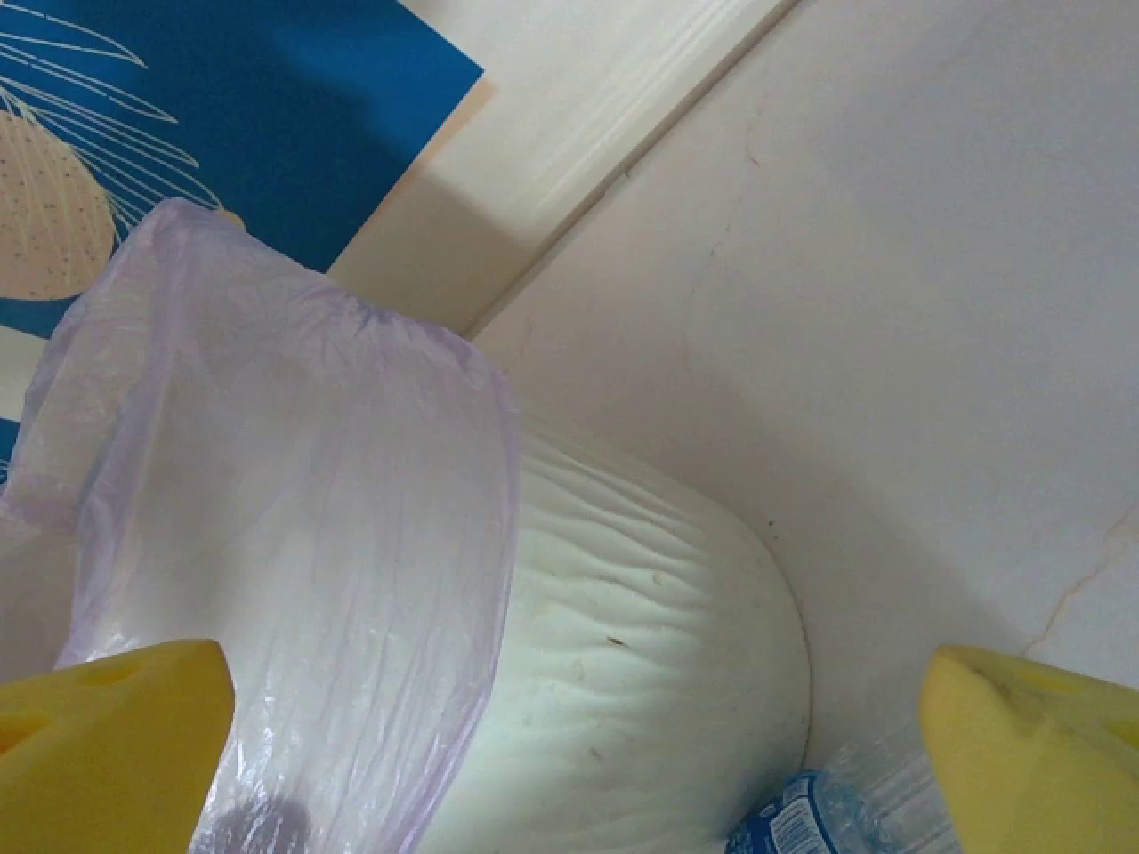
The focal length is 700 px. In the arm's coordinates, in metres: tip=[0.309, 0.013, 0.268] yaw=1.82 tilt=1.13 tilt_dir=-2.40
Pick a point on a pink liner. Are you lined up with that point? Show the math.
Pink liner: at (285, 534)
Spot straight below the gripper: (1058, 739)
Offset right in the picture ≈ -0.069 m
Offset up in the picture ≈ 0.031 m
Picture right, in the arm's axes = (cos(yaw), sin(yaw)) = (cos(1.82), sin(1.82)) = (-0.247, 0.969)
Picture up, in the arm's axes = (-sin(yaw), cos(yaw)) = (-0.969, -0.247)
Move = offset right * picture right + offset up * picture up = -0.069 * (-0.247, 0.969) + 0.031 * (-0.969, -0.247) = (-0.013, -0.075) m
Target = tip + move = (0.309, 0.013) + (-0.013, -0.075) = (0.296, -0.062) m
Distance to move = sqrt((-0.013)^2 + (-0.075)^2) = 0.076 m
Lined up (within 0.02 m)? 0.076 >= 0.02, so no
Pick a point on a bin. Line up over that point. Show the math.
Bin: at (623, 641)
Spot straight below the gripper: (1058, 739)
Offset right in the picture ≈ -0.085 m
Offset up in the picture ≈ 0.027 m
Picture right, in the arm's axes = (cos(yaw), sin(yaw)) = (cos(1.82), sin(1.82)) = (-0.247, 0.969)
Picture up, in the arm's axes = (-sin(yaw), cos(yaw)) = (-0.969, -0.247)
Move = offset right * picture right + offset up * picture up = -0.085 * (-0.247, 0.969) + 0.027 * (-0.969, -0.247) = (-0.005, -0.089) m
Target = tip + move = (0.309, 0.013) + (-0.005, -0.089) = (0.304, -0.076) m
Distance to move = sqrt((-0.005)^2 + (-0.089)^2) = 0.089 m
Lined up already (within 0.02 m)? 0.089 >= 0.02, so no
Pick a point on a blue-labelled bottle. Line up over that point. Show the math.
Blue-labelled bottle: at (837, 810)
Spot straight below the gripper: (1058, 739)
Offset right in the picture ≈ -0.063 m
Offset up in the picture ≈ -0.023 m
Picture right, in the arm's axes = (cos(yaw), sin(yaw)) = (cos(1.82), sin(1.82)) = (-0.247, 0.969)
Picture up, in the arm's axes = (-sin(yaw), cos(yaw)) = (-0.969, -0.247)
Move = offset right * picture right + offset up * picture up = -0.063 * (-0.247, 0.969) + (-0.023) * (-0.969, -0.247) = (0.038, -0.055) m
Target = tip + move = (0.309, 0.013) + (0.038, -0.055) = (0.347, -0.042) m
Distance to move = sqrt(0.038^2 + (-0.055)^2) = 0.067 m
Lined up already (within 0.02 m)? 0.067 >= 0.02, so no
